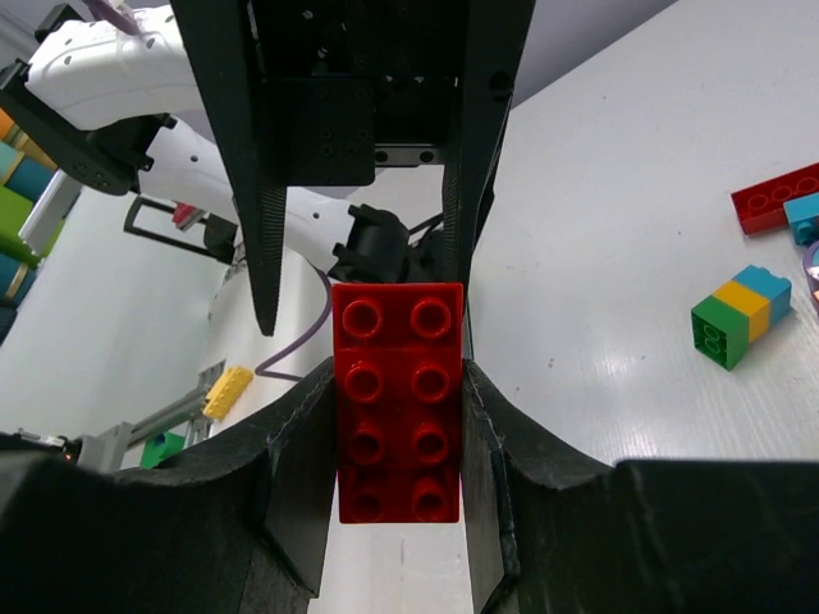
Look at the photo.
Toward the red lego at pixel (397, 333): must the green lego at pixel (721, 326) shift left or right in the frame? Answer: Left
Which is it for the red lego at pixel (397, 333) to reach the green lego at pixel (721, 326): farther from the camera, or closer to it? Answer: Farther
